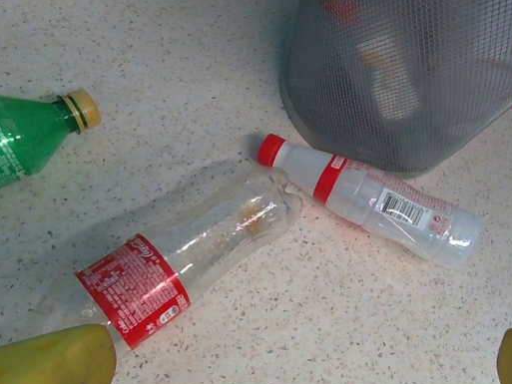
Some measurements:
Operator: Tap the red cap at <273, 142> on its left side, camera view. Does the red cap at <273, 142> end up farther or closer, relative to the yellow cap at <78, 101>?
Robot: farther
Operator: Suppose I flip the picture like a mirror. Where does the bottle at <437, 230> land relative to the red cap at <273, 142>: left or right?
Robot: left
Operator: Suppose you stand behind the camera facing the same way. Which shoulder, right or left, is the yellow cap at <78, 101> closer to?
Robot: left
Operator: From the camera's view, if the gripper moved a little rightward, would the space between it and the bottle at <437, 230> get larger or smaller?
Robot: smaller
